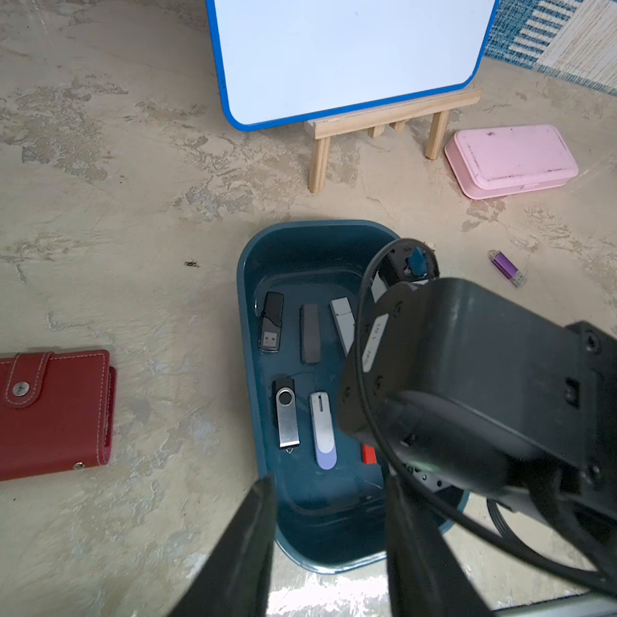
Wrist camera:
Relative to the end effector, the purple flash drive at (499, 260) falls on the right.
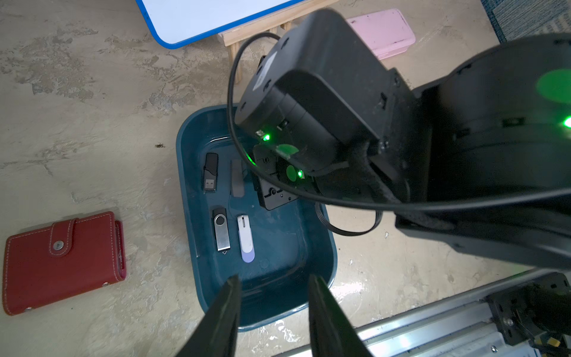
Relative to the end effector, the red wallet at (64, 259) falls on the left.
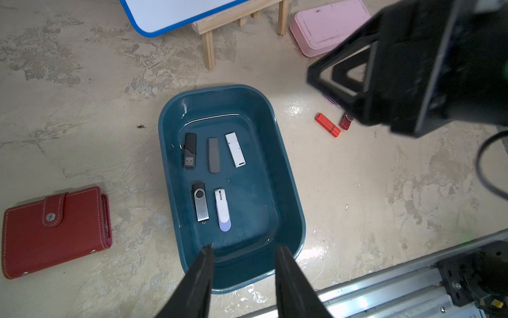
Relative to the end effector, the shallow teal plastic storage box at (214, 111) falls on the left.
